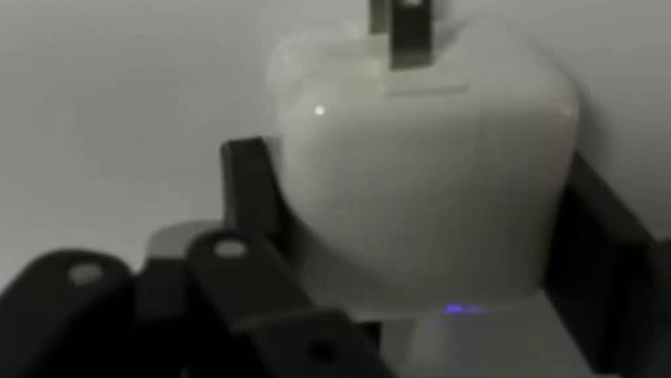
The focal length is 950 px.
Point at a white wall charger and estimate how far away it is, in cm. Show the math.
Position in the image: (426, 109)
Edge pixels: (278, 135), (577, 112)
Size in pixels = √((577 − 278)² + (135 − 112)²) = 300 px
Physical size ≈ 4.5 cm
Depth = focal length × physical size / size in pixels = 950 × 4.5 / 300 = 14.2 cm
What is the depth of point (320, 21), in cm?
18.2
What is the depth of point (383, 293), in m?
0.153
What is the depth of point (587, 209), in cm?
14.4
